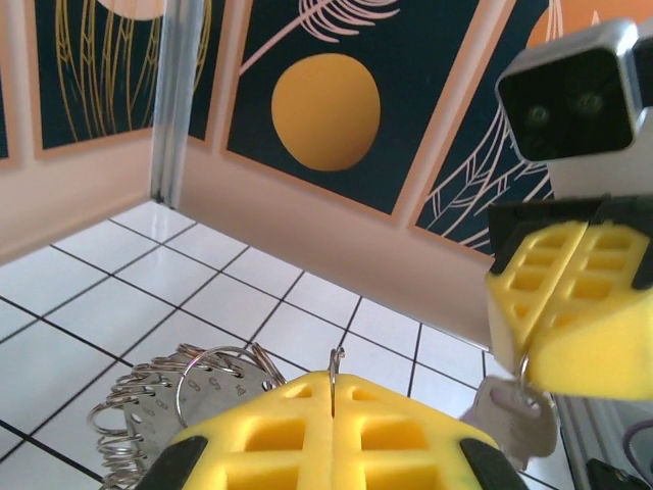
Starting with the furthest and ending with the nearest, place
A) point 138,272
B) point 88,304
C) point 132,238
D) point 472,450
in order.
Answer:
1. point 132,238
2. point 138,272
3. point 88,304
4. point 472,450

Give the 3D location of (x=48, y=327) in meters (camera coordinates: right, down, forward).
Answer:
(-0.290, 0.084, 0.420)

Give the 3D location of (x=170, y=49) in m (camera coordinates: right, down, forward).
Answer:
(-0.242, -0.312, 0.631)

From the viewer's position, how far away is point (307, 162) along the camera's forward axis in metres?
0.67

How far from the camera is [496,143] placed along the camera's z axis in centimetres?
57.7

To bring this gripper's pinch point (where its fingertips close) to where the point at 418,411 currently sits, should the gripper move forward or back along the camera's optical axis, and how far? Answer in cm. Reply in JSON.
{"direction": "back", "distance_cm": 2.2}

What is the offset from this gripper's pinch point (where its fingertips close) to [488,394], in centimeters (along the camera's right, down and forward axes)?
(5.1, 1.3, 3.5)

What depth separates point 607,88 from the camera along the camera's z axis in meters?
0.14

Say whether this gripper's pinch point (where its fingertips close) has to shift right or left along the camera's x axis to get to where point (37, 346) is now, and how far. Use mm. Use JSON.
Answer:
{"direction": "left", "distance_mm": 287}

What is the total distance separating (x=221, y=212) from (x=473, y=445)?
2.421 ft

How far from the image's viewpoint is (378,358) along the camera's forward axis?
528 millimetres

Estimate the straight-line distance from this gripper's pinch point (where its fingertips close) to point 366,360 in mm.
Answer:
444

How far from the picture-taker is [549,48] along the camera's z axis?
150mm

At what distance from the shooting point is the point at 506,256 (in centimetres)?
15.1

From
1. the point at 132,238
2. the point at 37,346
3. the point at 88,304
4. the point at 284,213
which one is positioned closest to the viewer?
the point at 37,346

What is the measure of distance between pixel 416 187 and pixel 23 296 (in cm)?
53.8

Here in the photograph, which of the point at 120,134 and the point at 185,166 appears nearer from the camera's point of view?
the point at 120,134

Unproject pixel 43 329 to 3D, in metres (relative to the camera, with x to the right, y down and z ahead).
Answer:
(-0.293, 0.085, 0.417)

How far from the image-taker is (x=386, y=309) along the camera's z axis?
631 mm

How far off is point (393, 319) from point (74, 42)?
55.7 cm

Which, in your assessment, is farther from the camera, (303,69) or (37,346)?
(303,69)

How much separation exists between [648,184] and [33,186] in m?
0.61

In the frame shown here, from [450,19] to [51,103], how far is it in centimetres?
51.8

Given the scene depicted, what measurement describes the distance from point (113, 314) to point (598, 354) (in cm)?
47.4

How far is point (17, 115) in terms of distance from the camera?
0.46 m

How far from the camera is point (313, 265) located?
0.75m

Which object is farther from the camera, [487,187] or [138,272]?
[487,187]
